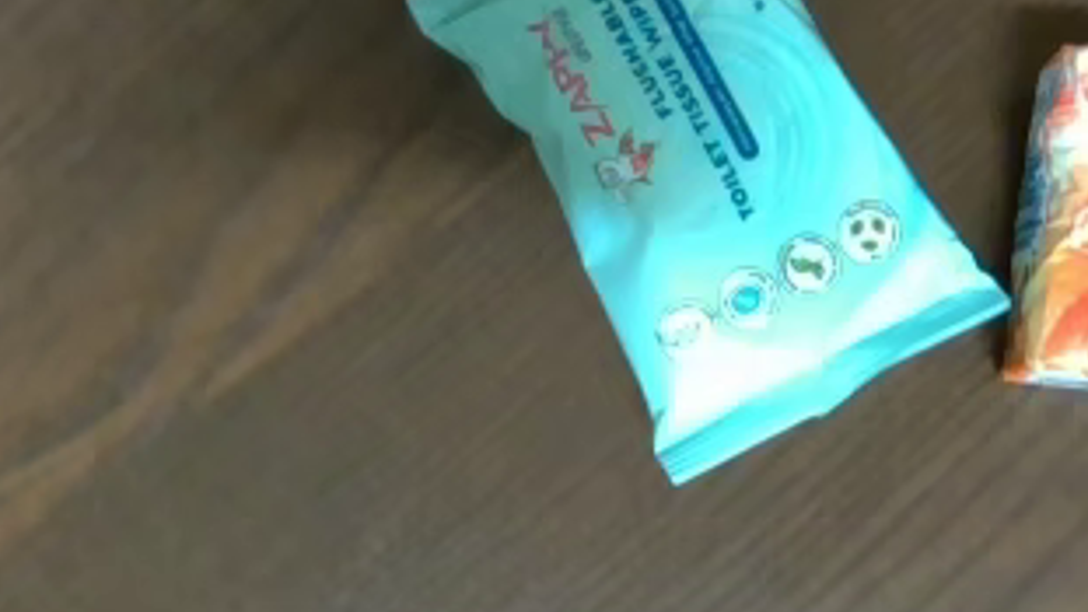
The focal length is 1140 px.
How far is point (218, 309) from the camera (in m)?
0.290
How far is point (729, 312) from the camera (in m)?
0.252
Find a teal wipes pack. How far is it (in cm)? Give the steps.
Position in the image: (778, 264)
Endpoints: (574, 227), (841, 74)
Size in pixels = √((841 - 574)² + (227 - 74)²) = 308 px
Physical size ≈ 6.8 cm
Depth = focal length · physical size / size in pixels = 1140 · 6.8 / 308 = 25.2 cm
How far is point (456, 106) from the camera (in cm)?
28.5
